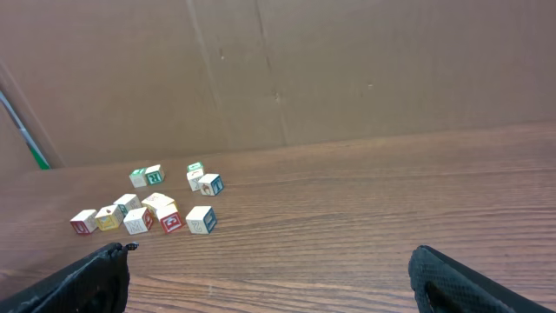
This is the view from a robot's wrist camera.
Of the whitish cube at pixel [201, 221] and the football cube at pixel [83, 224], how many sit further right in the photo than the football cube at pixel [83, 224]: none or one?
one
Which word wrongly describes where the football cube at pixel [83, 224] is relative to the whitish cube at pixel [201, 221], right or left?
right
